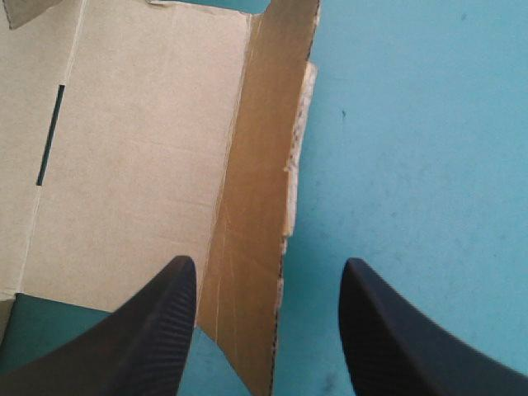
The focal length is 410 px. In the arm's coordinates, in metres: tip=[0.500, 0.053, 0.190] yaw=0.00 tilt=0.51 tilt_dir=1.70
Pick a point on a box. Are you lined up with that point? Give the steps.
Box: pixel (140, 165)
Going straight down, the gripper lands at: (269, 280)
Offset right in the image ≈ -0.081 m
Offset up in the image ≈ 0.054 m
Image right, in the arm's axes = (cos(yaw), sin(yaw)) = (cos(0.00), sin(0.00)) = (1.000, 0.000)
Image up, in the arm's axes = (-sin(yaw), cos(yaw)) = (0.000, 1.000)
Move = offset right × image right + offset up × image up = -0.081 × (1.000, 0.000) + 0.054 × (0.000, 1.000) = (-0.081, 0.054) m
Goal = tip + move = (0.500, 0.053) + (-0.081, 0.054) = (0.419, 0.107) m
Length of the move = √((-0.081)² + 0.054²) = 0.097 m
Lined up (within 0.02 m)? 0.097 ≥ 0.02, so no
